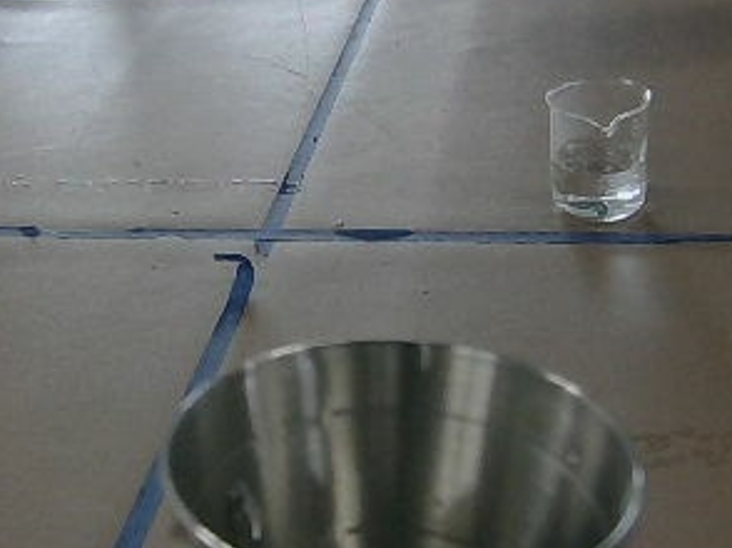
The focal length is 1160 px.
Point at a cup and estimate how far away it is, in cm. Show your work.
Location: (608, 198)
Edge pixels: (551, 149), (646, 149)
Apparent size = 646 − 551 = 95 px
True size ≈ 4.5 cm
Depth = focal length × true size / apparent size = 1160 × 4.5 / 95 = 54.9 cm
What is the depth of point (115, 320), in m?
0.55
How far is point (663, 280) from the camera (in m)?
0.53
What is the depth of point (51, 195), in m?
0.67
